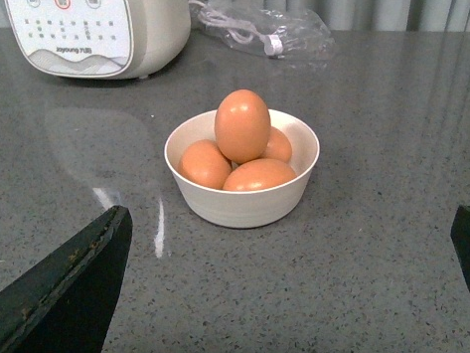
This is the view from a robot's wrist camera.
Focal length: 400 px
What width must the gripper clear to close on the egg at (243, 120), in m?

The real width of the egg at (243, 120) is roughly 0.040 metres.

